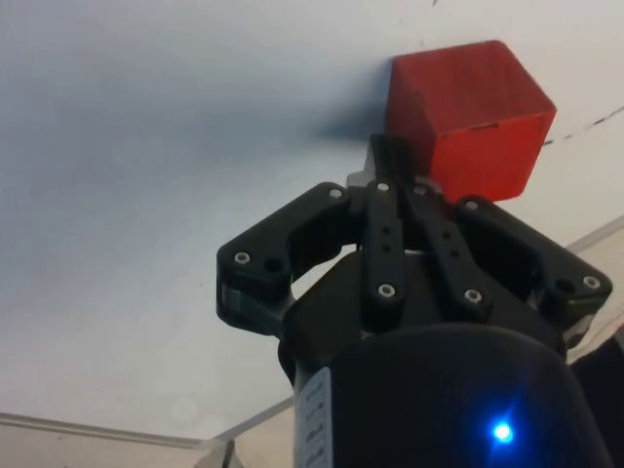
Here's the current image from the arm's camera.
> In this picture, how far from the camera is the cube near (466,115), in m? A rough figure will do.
about 0.22 m
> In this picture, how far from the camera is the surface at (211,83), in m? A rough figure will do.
about 0.24 m
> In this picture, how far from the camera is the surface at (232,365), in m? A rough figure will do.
about 0.45 m
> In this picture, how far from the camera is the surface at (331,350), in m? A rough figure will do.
about 0.13 m
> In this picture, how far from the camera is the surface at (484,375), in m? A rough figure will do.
about 0.11 m
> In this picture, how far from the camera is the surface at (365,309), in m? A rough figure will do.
about 0.14 m
